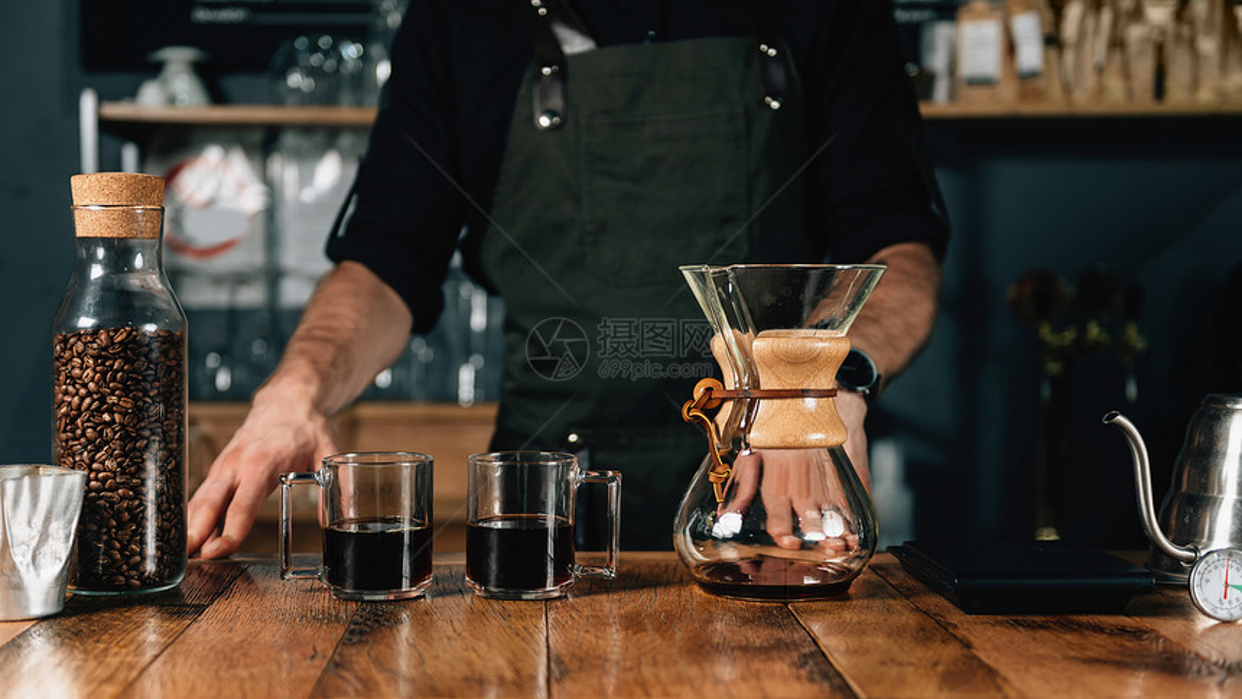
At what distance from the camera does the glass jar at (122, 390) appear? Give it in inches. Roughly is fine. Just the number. 44
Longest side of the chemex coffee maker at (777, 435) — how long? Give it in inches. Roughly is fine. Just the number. 8
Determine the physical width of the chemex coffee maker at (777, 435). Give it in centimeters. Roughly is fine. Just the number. 11
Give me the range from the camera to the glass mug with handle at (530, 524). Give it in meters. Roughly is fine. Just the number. 1.12
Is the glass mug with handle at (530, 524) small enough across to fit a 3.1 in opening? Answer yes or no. no
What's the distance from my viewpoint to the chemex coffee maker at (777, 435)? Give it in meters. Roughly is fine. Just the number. 1.12
